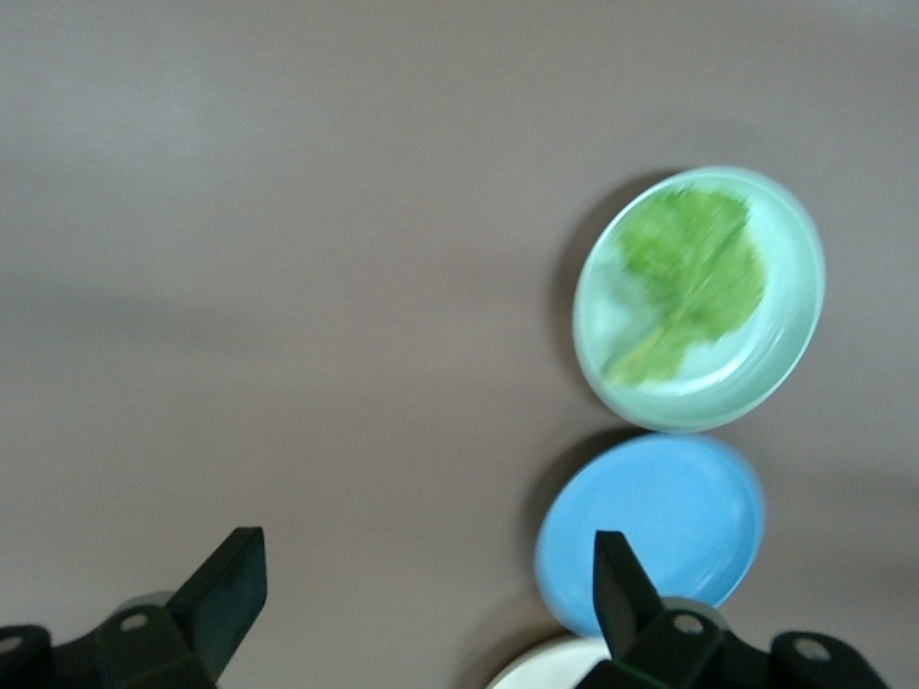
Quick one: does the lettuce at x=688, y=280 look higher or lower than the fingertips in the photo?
Higher.
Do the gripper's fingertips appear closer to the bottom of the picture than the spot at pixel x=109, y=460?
Yes.
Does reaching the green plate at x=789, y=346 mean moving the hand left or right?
Right.
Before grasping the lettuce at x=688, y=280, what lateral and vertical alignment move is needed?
Right by 18.1 cm; up by 9.3 cm.
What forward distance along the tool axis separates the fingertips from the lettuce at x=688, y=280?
About 27.0 cm.
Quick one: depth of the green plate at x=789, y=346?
About 44.4 cm.
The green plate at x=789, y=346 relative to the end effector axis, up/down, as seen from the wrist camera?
Up by 4.1 cm.
